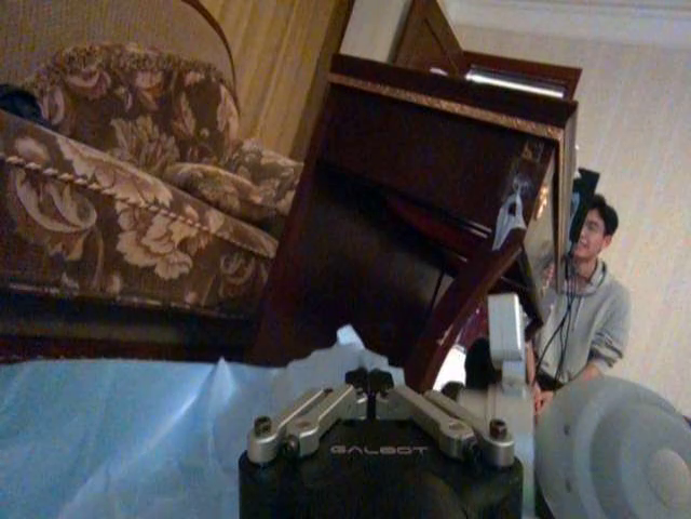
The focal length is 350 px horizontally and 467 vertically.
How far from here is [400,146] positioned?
2.115 ft

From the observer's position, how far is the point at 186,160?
147.3 cm

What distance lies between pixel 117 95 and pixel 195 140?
1.074ft

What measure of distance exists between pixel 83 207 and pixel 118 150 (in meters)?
0.652

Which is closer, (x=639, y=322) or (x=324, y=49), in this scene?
(x=639, y=322)

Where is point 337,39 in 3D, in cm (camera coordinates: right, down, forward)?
(-12.3, -164.5, 342.8)

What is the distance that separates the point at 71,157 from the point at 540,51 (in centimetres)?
323.2

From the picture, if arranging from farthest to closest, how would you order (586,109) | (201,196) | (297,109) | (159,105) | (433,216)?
(297,109)
(586,109)
(159,105)
(201,196)
(433,216)

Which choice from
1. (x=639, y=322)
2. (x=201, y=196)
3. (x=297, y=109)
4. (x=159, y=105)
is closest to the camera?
(x=201, y=196)

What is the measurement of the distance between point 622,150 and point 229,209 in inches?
107.32

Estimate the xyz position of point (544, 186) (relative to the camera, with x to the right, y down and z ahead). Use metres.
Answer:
(0.296, -0.088, 0.532)

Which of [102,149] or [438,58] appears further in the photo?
[438,58]

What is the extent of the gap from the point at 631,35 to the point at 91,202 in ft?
11.165

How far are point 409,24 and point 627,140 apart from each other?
65.98 inches

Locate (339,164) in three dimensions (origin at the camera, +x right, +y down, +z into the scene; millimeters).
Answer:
(-21, -149, 705)

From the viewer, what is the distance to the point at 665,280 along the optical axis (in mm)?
2264

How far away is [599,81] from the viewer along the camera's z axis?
2624mm

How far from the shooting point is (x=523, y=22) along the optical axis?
2949 mm

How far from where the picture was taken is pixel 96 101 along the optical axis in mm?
1172

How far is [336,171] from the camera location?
2.367 feet

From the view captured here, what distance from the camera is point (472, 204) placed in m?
0.568

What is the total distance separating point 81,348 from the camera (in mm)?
816
